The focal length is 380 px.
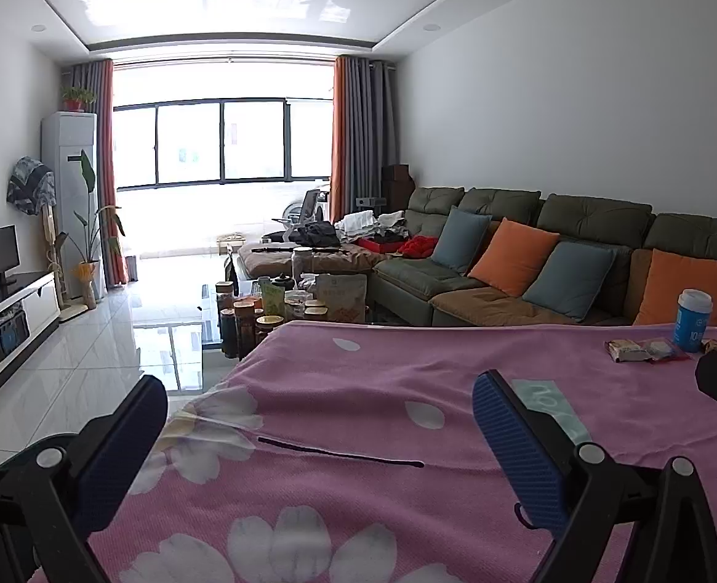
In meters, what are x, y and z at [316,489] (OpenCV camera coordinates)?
(-0.024, 0.126, 0.216)

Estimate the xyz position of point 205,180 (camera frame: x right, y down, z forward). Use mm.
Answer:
(-1991, -1439, 4516)

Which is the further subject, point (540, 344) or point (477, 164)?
point (477, 164)

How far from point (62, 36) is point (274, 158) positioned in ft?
10.68

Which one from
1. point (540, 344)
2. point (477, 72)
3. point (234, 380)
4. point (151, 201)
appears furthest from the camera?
point (151, 201)

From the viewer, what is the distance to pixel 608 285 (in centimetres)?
142.4

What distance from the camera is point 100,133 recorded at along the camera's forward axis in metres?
2.75

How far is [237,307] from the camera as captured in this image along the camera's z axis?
3.709 ft

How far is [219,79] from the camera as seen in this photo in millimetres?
3842

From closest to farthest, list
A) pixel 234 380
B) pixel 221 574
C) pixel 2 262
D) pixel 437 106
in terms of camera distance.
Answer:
pixel 221 574 → pixel 234 380 → pixel 2 262 → pixel 437 106

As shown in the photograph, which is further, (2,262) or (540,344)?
(2,262)

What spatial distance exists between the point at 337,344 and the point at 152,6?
3.08 meters

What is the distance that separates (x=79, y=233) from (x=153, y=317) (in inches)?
43.15

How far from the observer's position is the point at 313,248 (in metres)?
2.91

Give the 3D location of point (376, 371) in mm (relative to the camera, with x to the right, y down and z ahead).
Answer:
(19, 81, 379)

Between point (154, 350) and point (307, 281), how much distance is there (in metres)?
1.14

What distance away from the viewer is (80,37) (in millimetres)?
2078

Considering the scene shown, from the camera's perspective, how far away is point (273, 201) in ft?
16.35

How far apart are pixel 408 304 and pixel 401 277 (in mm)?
179

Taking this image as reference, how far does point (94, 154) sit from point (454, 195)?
3137 mm

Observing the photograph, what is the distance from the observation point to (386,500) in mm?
209

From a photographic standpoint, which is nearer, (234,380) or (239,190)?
(234,380)

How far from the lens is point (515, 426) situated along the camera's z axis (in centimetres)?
8.5
